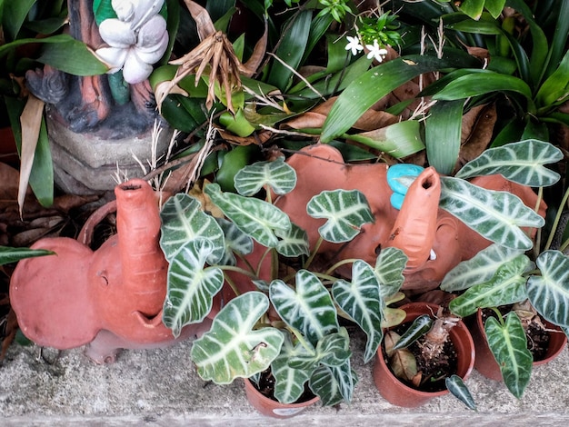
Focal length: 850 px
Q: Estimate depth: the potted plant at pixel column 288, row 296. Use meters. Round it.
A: It's 0.85 meters away.
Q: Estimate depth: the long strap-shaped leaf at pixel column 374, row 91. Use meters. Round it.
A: It's 0.98 meters away.
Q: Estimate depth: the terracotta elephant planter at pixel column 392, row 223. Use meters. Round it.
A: It's 0.96 meters away.
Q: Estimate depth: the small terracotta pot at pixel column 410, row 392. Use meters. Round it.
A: It's 0.93 meters away.
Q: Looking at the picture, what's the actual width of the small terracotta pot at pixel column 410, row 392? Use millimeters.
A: Just about 121 millimeters.
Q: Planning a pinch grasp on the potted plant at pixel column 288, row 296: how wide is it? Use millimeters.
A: I'd put it at 259 millimeters.
